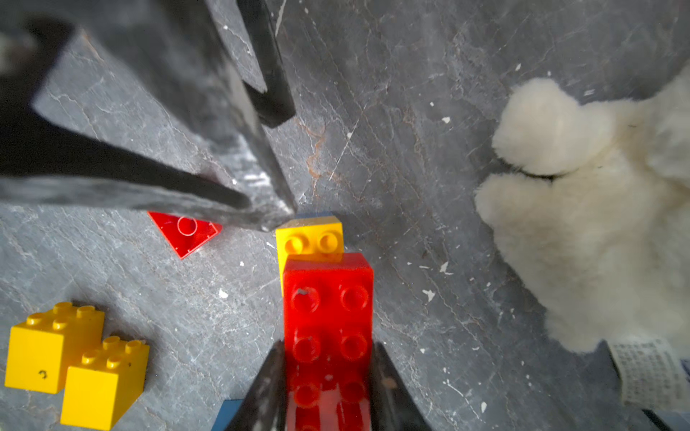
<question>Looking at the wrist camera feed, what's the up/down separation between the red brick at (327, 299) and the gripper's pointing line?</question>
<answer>29 mm up</answer>
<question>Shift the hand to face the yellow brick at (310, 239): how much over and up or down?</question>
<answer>10 mm to the left, then 33 mm up</answer>
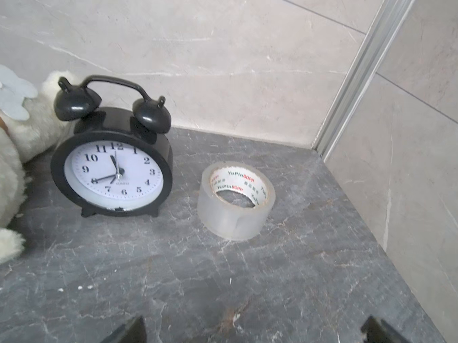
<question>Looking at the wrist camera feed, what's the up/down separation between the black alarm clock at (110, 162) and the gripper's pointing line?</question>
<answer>17 mm up</answer>
